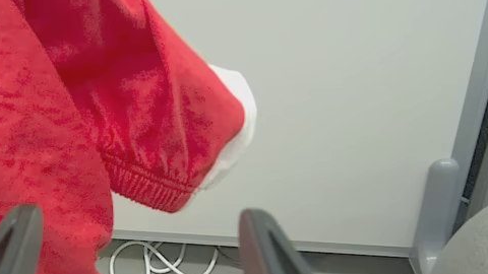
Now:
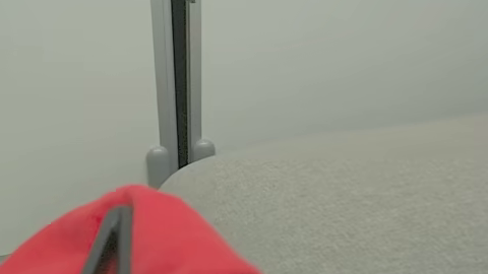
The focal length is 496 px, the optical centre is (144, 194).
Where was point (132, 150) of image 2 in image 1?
[418, 159]
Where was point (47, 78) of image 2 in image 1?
[341, 64]
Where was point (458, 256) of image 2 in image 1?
out of view
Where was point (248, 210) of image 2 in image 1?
out of view
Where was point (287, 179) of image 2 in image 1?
out of view
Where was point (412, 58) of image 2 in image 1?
out of view
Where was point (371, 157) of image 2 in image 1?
out of view
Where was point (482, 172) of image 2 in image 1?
out of view
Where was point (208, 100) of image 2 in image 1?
out of view
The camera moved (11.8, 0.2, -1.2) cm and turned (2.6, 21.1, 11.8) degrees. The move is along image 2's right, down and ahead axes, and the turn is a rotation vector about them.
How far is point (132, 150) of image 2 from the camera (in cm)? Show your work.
Same point in image 1: (418, 159)
Lens distortion: small
Without the rotation = (418, 159) rotated by (-2.6, -21.1, -11.8) degrees = (204, 153)
Parallax in x = 204 - 132 = 72 px
Pixels from centre = 204 - 144 = 60 px
Depth = (focal length · move right - pixels from centre · move ahead) / parallax = (496 · 11.8 - 60 · (-1.2)) / 72 = (5852.8 - (-72)) / 72 = 5924.8 / 72 = 82.3 cm
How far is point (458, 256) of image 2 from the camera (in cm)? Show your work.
Same point in image 1: out of view, so can't triangulate
Depth by eye ≈ 33.2 cm
